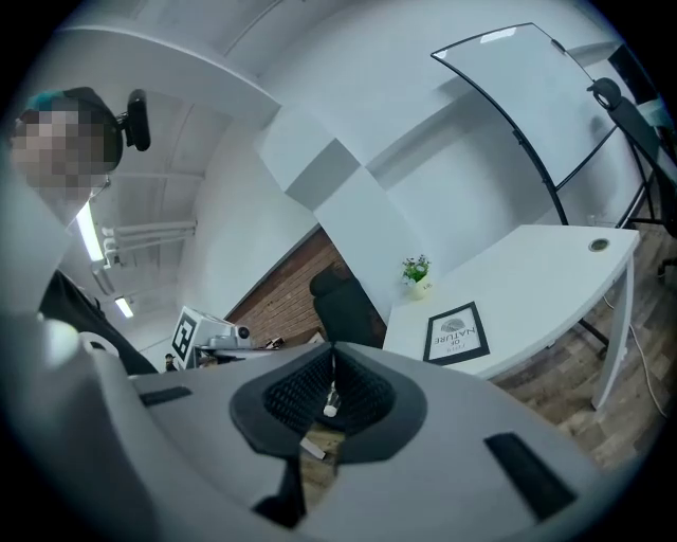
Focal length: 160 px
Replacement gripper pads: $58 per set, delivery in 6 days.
Let me know the depth of the plant located at (417, 273).
65 cm

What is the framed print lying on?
A white tabletop

From where this photo was taken, how far away is the surface at (305, 239)?
116 cm

Compute the depth of the surface at (345, 247) in camera coordinates.
93 cm

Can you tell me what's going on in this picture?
A fisheye view past a gripper shows a white-walled room with a white table holding a small plant and a framed print, a whiteboard, dark chairs, and a person with a blurred face at the left.

Which has the larger distance to the camera, the surface at (208, 146) or the surface at (346, 245)?
the surface at (208, 146)

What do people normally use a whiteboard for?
It's used for writing or drawing with markers that can be wiped off.

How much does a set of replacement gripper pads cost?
$58 per set

